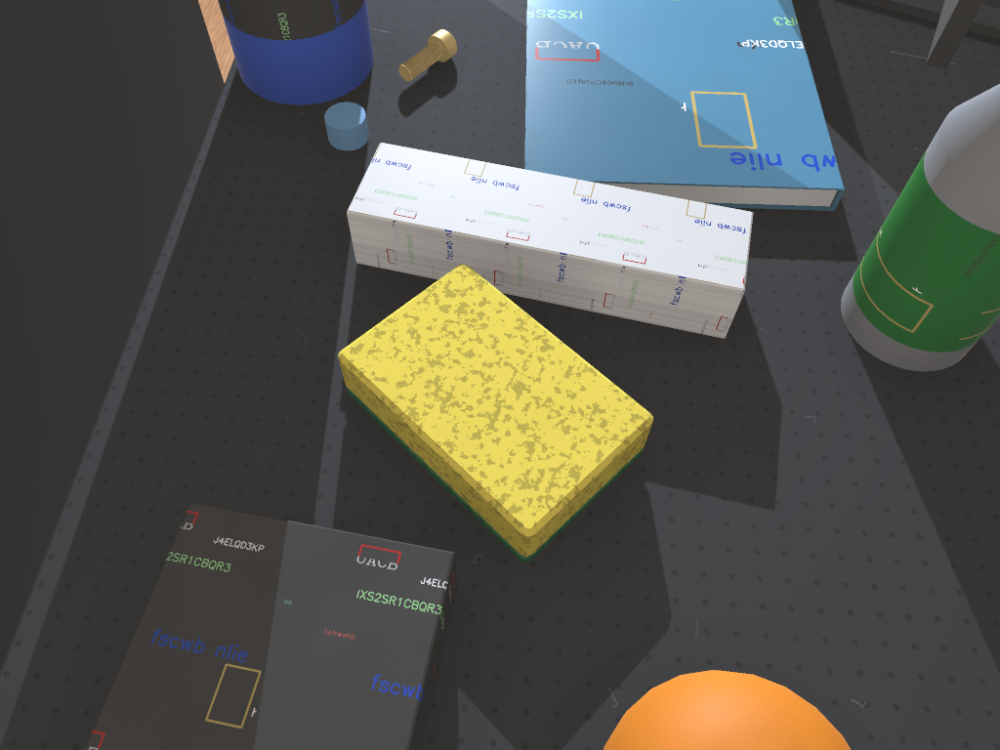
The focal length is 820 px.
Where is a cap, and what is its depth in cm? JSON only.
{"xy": [347, 126], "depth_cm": 42.0}
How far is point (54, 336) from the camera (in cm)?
64.1
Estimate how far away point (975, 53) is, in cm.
48.4
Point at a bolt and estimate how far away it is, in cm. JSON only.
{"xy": [430, 55], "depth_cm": 45.8}
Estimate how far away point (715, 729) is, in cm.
21.7
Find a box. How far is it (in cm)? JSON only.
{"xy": [554, 238], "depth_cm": 35.3}
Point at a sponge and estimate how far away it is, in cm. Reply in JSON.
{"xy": [495, 408], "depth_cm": 31.3}
